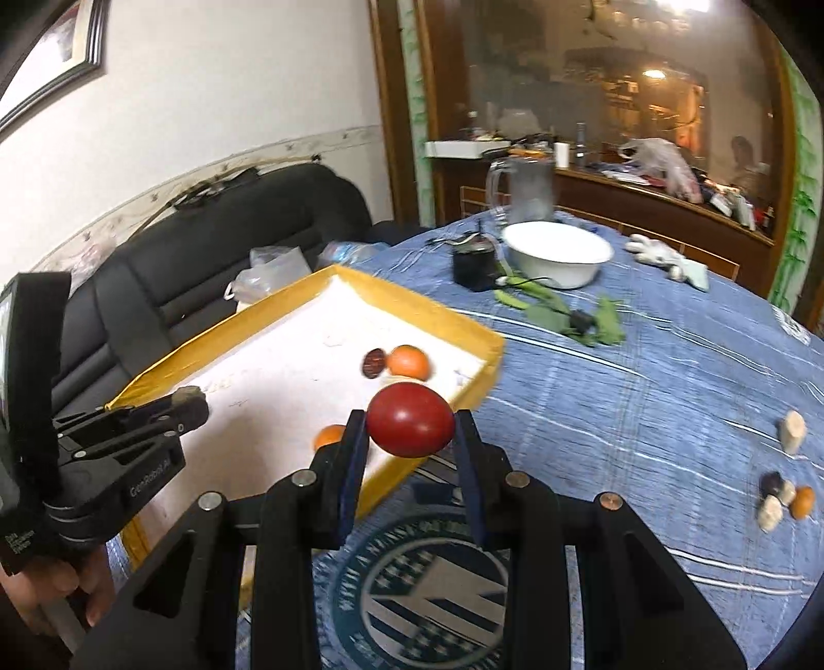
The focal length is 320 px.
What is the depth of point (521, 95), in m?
0.840
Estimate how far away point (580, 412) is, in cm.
22.4
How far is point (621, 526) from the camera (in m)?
0.050
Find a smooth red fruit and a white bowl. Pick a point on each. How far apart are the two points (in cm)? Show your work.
Smooth red fruit: pixel (410, 422), depth ≈ 10.1 cm
White bowl: pixel (565, 243), depth ≈ 40.1 cm
Difference in the image plane ≈ 27.9 cm
Depth difference = 40.1 - 10.1 = 30.0 cm
Straight-line distance = sqrt(difference in the image plane^2 + depth difference^2) = sqrt(27.9^2 + 30.0^2) = 41.0 cm
